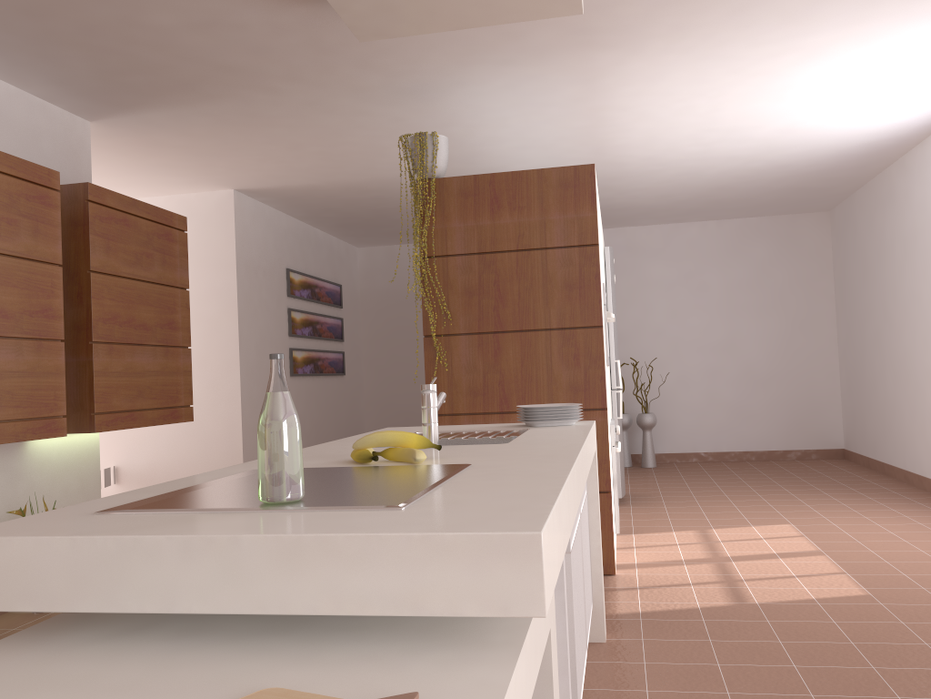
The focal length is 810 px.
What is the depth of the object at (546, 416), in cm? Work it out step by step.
Edges: (517, 415), (583, 416)
True size: about 23.7 cm
Size in the image = sqrt((583 - 517)^2 + (416 - 415)^2) = 66 px
Distance = focal length * true size / size in the image = 810 * 23.7 / 66 = 290.9 cm
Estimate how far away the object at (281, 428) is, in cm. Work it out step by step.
Edges: (275, 353), (282, 503)
True size: about 23.4 cm
Size in the image = sqrt((282 - 275)^2 + (503 - 353)^2) = 150 px
Distance = focal length * true size / size in the image = 810 * 23.4 / 150 = 126.4 cm
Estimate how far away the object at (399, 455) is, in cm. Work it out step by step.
Edges: (373, 453), (425, 458)
True size: about 11.9 cm
Size in the image = sqrt((425 - 373)^2 + (458 - 453)^2) = 52 px
Distance = focal length * true size / size in the image = 810 * 11.9 / 52 = 185.4 cm
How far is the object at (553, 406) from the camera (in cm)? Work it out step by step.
Edges: (517, 406), (582, 406)
True size: about 23.5 cm
Size in the image = 582 - 517 = 65 px
Distance = focal length * true size / size in the image = 810 * 23.5 / 65 = 292.8 cm
